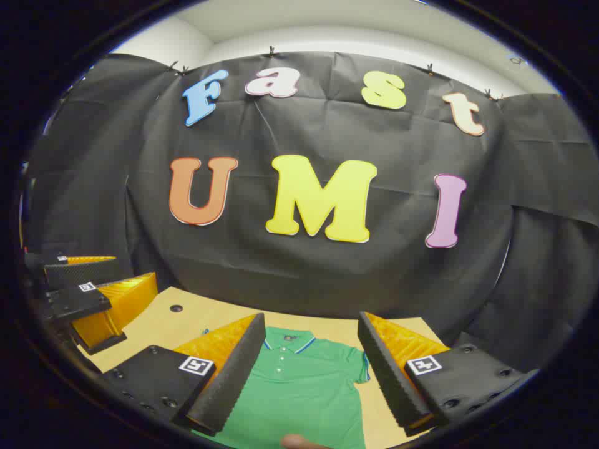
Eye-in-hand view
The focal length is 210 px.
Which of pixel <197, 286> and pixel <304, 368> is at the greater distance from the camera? Pixel <197, 286>.
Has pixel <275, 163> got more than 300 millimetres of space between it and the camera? Yes.
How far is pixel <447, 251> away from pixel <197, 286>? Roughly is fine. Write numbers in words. One thousand twenty-six millimetres.
